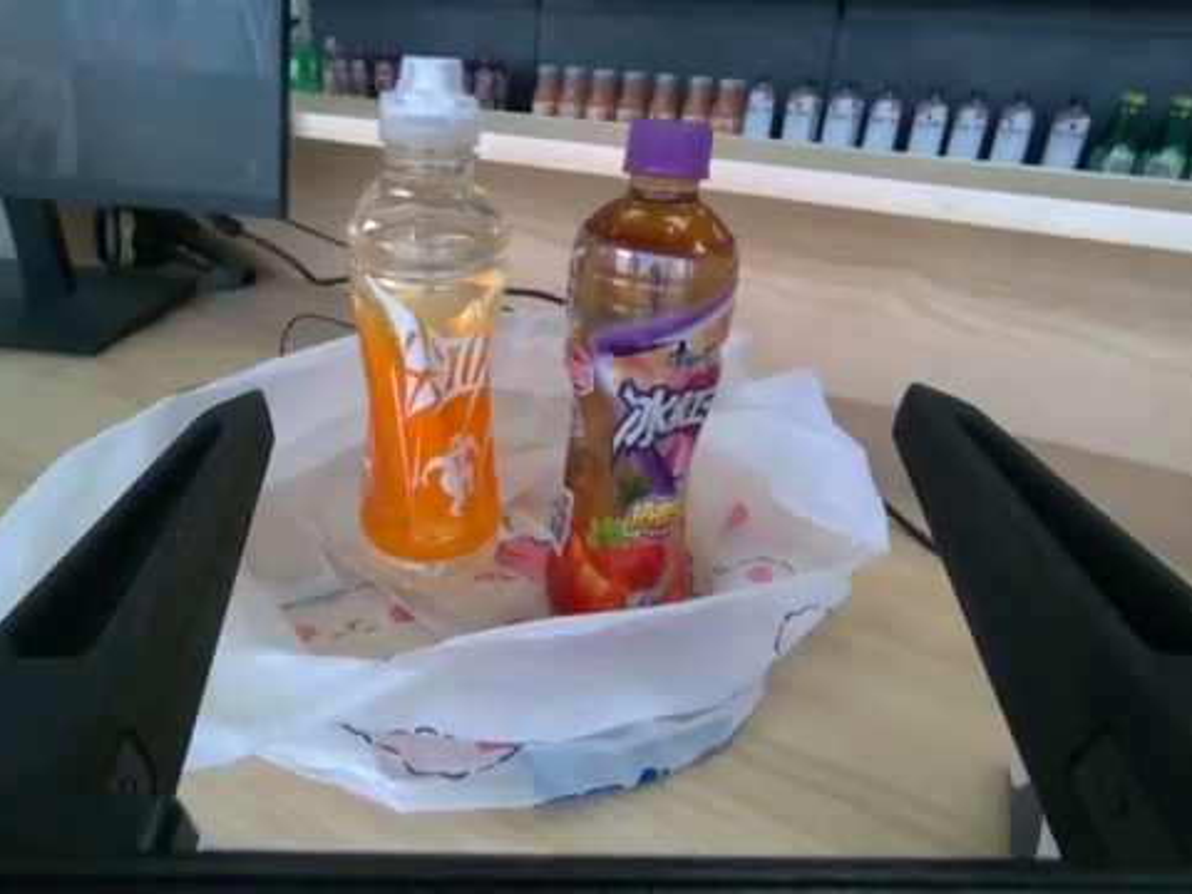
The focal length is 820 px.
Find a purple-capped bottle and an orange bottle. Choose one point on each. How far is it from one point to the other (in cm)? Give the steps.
Purple-capped bottle: at (646, 373), depth ≈ 29.7 cm
Orange bottle: at (428, 348), depth ≈ 33.5 cm
Offset across the image ≈ 8.5 cm
Depth offset = 33.5 - 29.7 = 3.8 cm
Straight-line distance = √(offset across the image² + depth offset²) = √(8.5² + 3.8²) = 9.3 cm
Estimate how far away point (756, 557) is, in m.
0.381
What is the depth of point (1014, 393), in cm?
56.5
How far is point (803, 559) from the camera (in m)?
0.371
